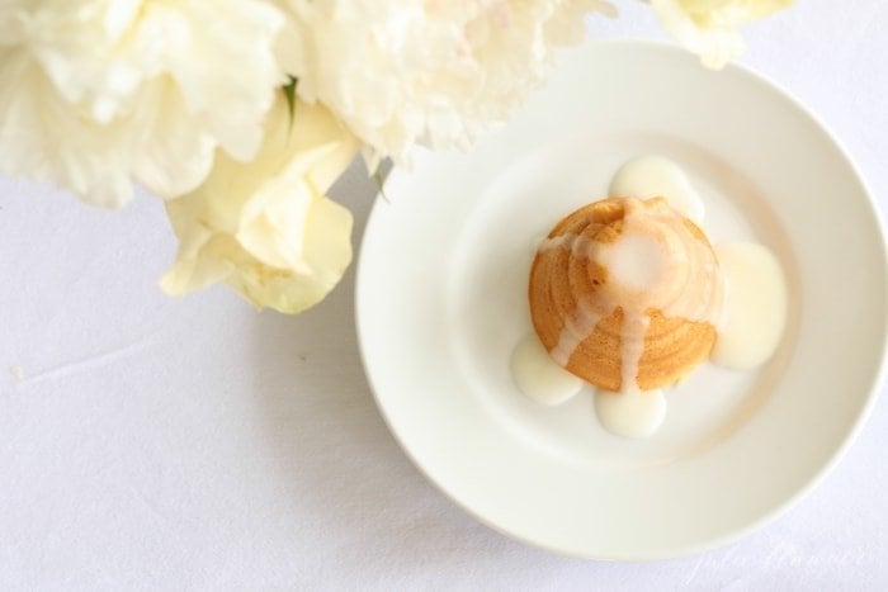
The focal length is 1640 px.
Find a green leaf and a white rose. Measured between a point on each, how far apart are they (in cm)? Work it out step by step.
Green leaf: at (291, 99), depth ≈ 53.7 cm
White rose: at (270, 217), depth ≈ 53.7 cm
Difference in the image plane ≈ 3.9 cm
Depth difference = 53.7 - 53.7 = 0.0 cm
Straight-line distance = sqrt(difference in the image plane^2 + depth difference^2) = sqrt(3.9^2 + 0.0^2) = 3.9 cm
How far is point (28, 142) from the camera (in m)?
0.522
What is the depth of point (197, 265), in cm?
55.6
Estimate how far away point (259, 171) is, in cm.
53.8
